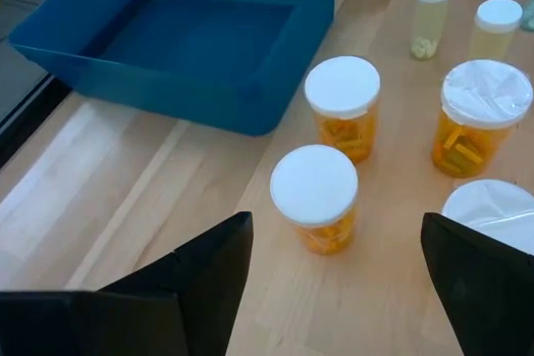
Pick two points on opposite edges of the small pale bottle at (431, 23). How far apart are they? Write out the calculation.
Actual span ≈ 2.4 cm
Edges: (413, 22), (443, 25)
Apparent span = √((443 - 413)² + (25 - 22)²) = 30 px
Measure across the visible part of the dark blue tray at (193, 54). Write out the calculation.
Actual span ≈ 24.3 cm
Edges: (36, 62), (309, 62)
Apparent span = 309 - 36 = 273 px
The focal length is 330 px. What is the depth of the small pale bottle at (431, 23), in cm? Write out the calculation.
Depth = focal length · actual span / apparent span = 330 · 2.4 / 30 = 26.4 cm
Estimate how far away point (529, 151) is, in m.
0.232
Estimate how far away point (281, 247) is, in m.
0.224
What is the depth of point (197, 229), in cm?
24.1
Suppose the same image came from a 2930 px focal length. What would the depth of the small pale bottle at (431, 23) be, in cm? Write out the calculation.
Depth = focal length · actual span / apparent span = 2930 · 2.4 / 30 = 234.4 cm
